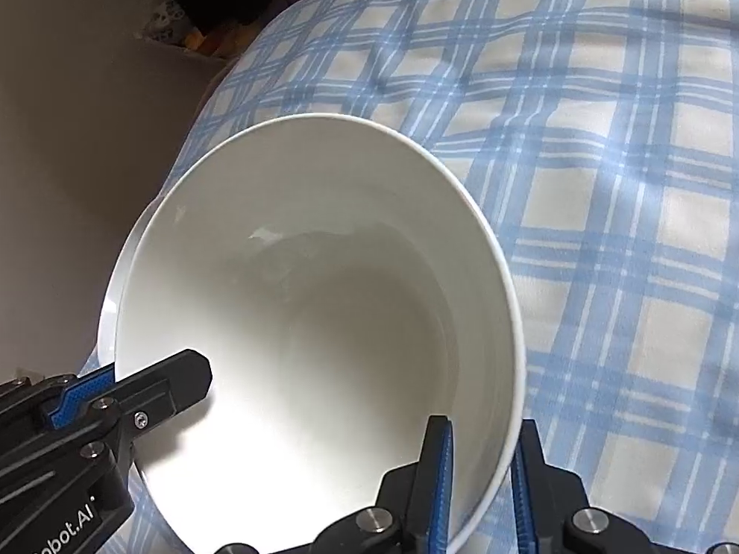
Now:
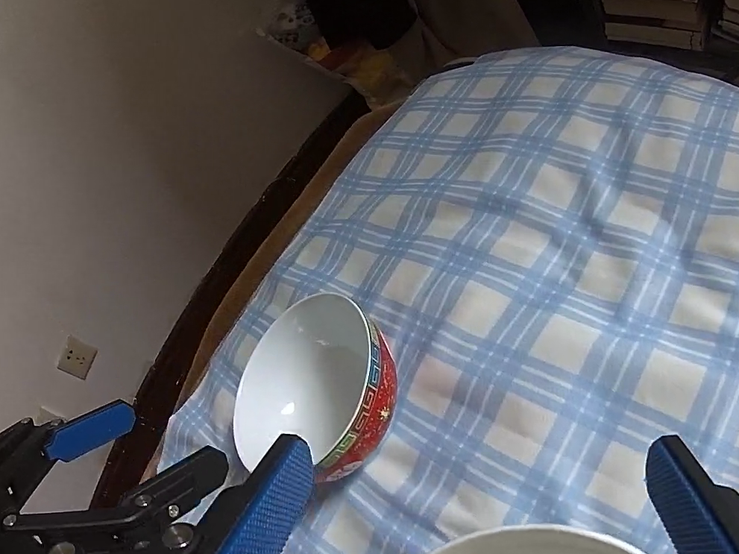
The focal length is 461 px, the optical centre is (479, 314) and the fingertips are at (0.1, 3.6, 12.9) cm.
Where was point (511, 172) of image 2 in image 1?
[312, 66]
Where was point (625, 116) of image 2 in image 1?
out of view
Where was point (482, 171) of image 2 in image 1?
[289, 74]
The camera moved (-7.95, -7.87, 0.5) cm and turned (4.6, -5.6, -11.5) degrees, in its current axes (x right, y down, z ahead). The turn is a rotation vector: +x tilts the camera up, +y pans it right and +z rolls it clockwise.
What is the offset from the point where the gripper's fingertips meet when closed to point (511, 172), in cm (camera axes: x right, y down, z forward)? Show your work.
Same point in image 1: (312, 66)
Lens distortion: too large to triangulate
Estimated depth ~ 30.4 cm
Right of the camera ~ 2.2 cm
Down from the camera ~ -9.7 cm
Offset = (right, down, depth) - fingertips = (2.2, -9.7, 30.4) - (0.1, 3.6, 12.9) = (2.1, -13.3, 17.5) cm
Between the fingers? no
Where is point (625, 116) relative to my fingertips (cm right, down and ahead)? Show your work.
Same point in image 1: out of view, so can't triangulate
Estimated depth ~ 29.8 cm
Right of the camera ~ 10.5 cm
Down from the camera ~ -14.3 cm
Offset = (right, down, depth) - fingertips = (10.5, -14.3, 29.8) - (0.1, 3.6, 12.9) = (10.4, -17.9, 16.9) cm
Between the fingers? no
